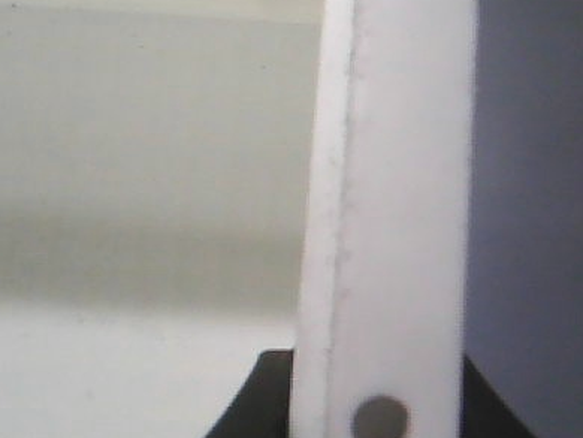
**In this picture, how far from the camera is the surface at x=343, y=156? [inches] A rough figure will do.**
3 inches

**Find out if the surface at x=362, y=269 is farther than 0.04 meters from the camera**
yes

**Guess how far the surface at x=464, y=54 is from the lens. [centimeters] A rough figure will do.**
8 centimeters

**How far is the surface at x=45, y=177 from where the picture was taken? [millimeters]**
325 millimeters

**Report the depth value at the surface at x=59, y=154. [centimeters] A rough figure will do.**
33 centimeters

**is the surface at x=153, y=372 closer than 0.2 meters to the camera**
no

